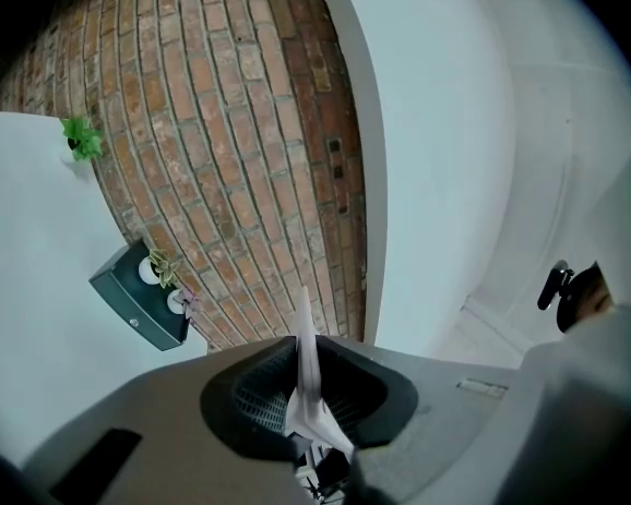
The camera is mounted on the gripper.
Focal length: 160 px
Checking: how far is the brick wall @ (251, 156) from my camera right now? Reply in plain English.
The range from the camera to the brick wall @ (251, 156) is 36.5 centimeters.

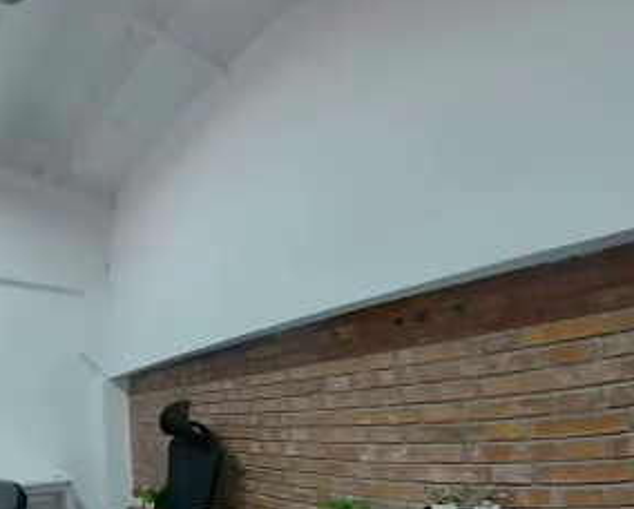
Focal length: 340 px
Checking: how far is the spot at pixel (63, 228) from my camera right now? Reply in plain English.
The range from the camera to the spot at pixel (63, 228) is 258.0 centimeters.

